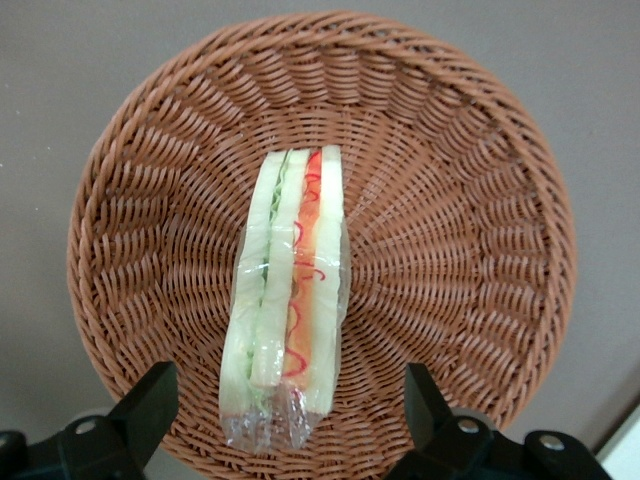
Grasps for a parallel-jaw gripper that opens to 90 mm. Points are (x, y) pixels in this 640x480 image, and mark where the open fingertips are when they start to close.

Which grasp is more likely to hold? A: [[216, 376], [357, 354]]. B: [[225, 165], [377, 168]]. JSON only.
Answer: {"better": "A", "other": "off_balance"}

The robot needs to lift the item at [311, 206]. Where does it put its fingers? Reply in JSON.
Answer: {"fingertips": [[214, 316], [354, 328]]}

